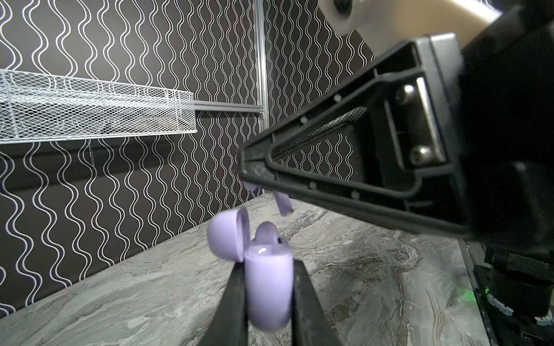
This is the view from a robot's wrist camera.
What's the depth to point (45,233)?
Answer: 0.430 m.
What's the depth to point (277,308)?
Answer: 0.071 m.
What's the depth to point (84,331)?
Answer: 0.331 m.
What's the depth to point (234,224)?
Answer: 0.083 m.
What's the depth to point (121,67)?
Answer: 0.526 m.
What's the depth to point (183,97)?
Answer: 0.555 m.
